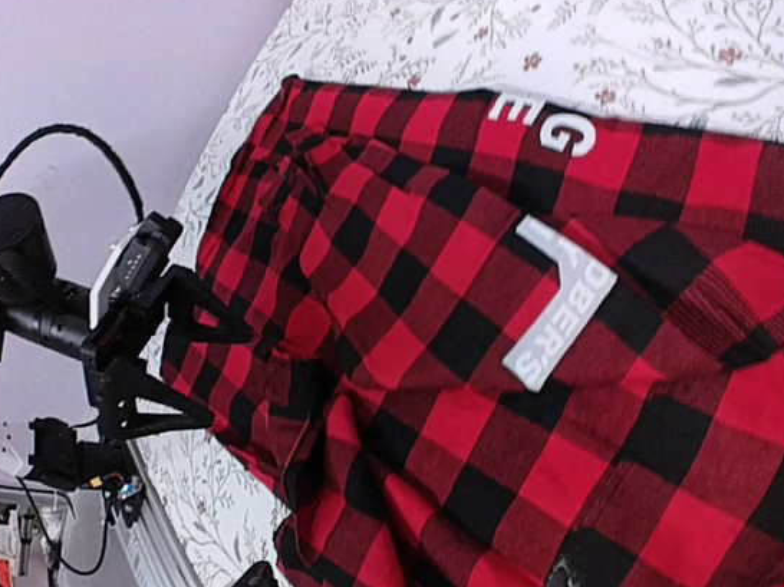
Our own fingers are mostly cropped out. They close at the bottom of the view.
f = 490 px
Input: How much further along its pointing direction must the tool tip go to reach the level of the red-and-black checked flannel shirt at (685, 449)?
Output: Approximately 9.7 cm.
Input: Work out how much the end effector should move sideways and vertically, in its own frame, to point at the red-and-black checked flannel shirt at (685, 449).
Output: The gripper should go 13.2 cm to the right and 4.9 cm down.
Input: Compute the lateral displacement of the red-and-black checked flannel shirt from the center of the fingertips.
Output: Approximately 13.2 cm to the right.
